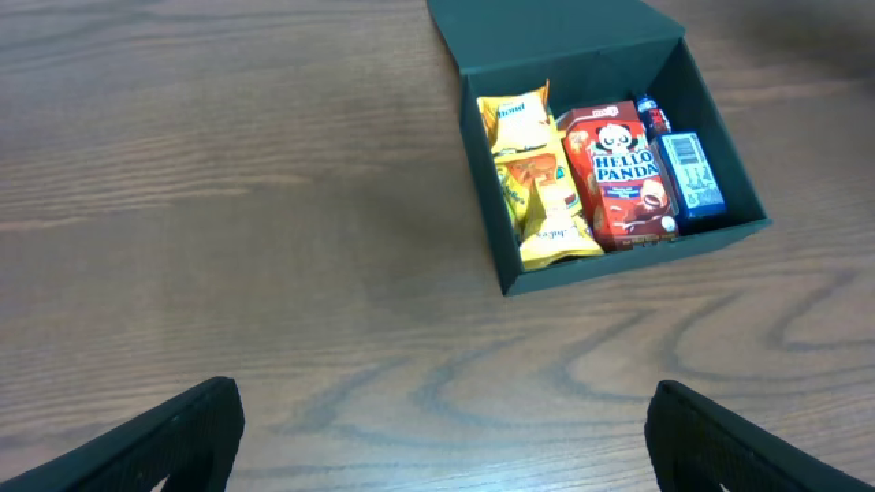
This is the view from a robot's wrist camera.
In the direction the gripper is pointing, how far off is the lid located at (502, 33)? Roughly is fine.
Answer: 38 cm
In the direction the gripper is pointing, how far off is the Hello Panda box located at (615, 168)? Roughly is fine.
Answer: 29 cm
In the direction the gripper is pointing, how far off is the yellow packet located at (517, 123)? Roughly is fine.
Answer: 31 cm
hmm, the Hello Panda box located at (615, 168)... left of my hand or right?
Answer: Right
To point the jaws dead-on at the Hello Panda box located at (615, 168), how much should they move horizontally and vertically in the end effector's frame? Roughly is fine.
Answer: 15 cm right and 3 cm down
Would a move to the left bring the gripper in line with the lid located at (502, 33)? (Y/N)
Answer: N
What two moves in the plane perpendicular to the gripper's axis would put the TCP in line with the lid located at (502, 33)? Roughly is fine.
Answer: 6 cm right and 7 cm up
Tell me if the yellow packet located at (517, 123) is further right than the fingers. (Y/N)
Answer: Y
